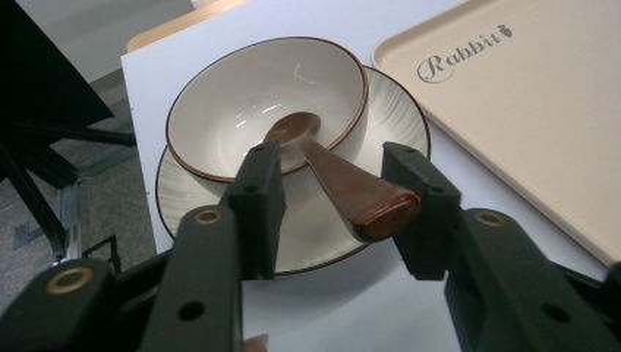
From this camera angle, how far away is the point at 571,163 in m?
0.196

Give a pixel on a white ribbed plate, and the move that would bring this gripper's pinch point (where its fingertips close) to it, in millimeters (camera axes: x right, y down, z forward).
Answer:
(399, 109), offset (56, -42, 112)

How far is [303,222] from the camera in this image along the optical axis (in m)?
0.200

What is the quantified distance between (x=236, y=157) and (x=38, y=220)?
1.238m

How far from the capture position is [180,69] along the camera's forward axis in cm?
35.6

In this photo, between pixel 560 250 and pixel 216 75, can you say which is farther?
pixel 216 75

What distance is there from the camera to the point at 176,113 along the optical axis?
0.189 metres

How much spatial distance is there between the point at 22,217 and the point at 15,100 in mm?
463

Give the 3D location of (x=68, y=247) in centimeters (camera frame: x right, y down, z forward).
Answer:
(-82.2, 24.0, 106.8)

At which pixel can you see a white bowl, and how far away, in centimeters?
(242, 109), 22.1 centimeters

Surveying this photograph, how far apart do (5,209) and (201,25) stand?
1419 millimetres

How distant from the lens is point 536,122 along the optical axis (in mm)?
219

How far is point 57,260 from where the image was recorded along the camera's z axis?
3.433 feet

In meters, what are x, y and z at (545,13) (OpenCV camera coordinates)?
(0.214, -0.148, 0.287)

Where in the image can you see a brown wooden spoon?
(344, 187)

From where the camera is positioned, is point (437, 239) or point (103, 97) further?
point (103, 97)

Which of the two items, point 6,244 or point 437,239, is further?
point 6,244

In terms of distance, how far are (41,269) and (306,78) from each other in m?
1.292

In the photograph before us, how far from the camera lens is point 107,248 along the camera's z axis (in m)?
1.060

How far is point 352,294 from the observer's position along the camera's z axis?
0.177 metres
